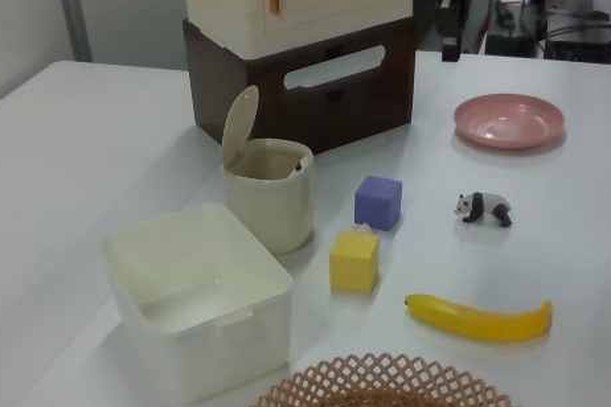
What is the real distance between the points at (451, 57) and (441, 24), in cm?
6.3
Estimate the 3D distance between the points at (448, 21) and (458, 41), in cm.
5.8
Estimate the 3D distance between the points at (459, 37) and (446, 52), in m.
0.024
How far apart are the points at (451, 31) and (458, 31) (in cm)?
0.8
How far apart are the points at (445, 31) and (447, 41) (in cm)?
2.6
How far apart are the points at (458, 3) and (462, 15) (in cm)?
2.1
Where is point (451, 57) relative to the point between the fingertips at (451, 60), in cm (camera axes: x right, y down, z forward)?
-0.4, 0.1, -1.6
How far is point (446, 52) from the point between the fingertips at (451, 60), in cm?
2.2
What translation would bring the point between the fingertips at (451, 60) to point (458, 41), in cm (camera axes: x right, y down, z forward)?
0.3, -1.8, -2.5
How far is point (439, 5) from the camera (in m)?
0.971
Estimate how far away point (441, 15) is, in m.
0.979
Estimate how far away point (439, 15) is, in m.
0.980
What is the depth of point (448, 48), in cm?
104.3
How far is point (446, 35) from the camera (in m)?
1.030
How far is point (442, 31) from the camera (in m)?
1.016
